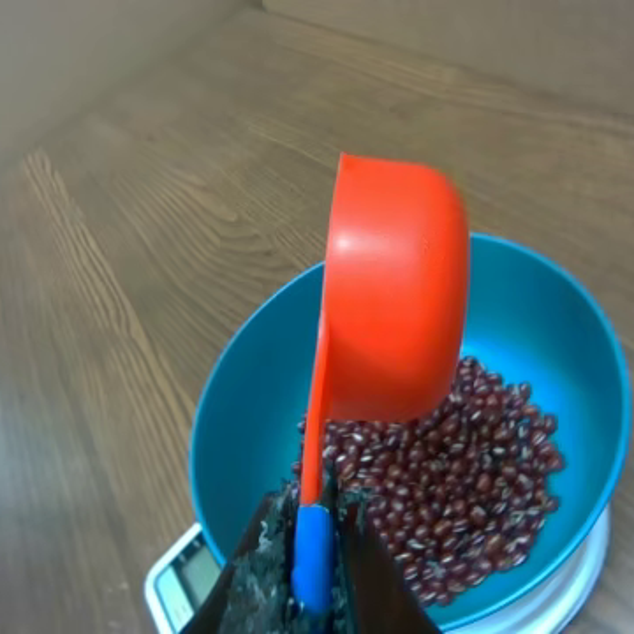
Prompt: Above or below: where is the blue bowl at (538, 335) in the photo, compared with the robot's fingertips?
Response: above

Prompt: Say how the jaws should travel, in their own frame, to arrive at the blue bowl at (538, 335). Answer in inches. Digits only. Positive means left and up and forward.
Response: (-3.5, -1.6, 5.9)

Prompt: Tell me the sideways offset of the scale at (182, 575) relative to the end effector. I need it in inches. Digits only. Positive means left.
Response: 3.0

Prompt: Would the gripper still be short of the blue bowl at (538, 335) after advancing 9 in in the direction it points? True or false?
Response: false

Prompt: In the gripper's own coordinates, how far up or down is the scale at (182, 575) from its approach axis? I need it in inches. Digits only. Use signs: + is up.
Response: -6.9

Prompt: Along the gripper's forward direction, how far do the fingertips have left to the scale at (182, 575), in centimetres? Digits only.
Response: 14.1

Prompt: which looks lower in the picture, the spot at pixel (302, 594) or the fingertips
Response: the spot at pixel (302, 594)

